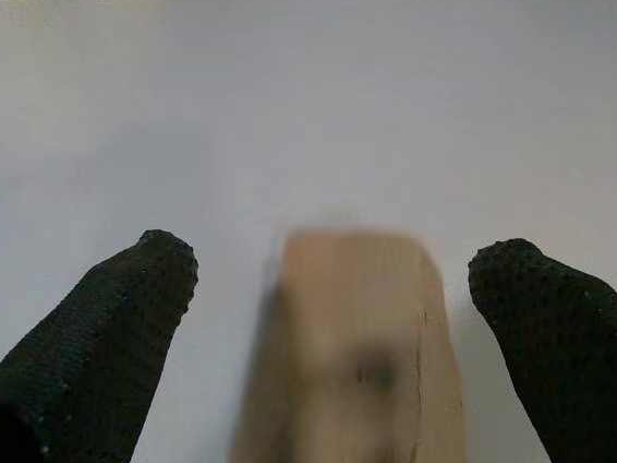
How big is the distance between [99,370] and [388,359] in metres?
0.097

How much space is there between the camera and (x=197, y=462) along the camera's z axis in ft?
0.404

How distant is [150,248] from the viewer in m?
0.086

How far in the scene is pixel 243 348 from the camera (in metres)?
0.147

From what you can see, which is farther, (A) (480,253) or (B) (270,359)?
(B) (270,359)

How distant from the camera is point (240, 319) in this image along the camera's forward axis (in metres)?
0.155

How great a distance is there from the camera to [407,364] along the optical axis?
0.138m

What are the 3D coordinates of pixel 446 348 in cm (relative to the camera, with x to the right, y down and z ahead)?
(4.3, 3.7, 14.0)

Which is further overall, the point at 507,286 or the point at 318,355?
the point at 318,355

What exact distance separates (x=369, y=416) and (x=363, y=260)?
5.8 cm

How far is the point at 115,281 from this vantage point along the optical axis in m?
0.073

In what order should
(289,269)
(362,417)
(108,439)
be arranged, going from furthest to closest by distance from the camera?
(289,269) > (362,417) > (108,439)

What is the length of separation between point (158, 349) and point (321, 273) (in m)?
0.091

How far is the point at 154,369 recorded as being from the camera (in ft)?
0.259

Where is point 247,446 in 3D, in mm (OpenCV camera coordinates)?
(-17, 61, 126)

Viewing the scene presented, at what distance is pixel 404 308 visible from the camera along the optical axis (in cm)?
15.2

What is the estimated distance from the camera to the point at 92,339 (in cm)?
6.2

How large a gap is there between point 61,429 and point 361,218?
0.464ft

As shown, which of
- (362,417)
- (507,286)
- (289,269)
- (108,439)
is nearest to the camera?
(108,439)

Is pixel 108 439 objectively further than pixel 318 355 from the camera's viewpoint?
No

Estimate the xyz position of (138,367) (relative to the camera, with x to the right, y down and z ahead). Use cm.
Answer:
(-2.8, 2.2, 7.3)

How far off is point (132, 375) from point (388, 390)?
85 millimetres

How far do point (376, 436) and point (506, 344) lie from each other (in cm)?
5.3
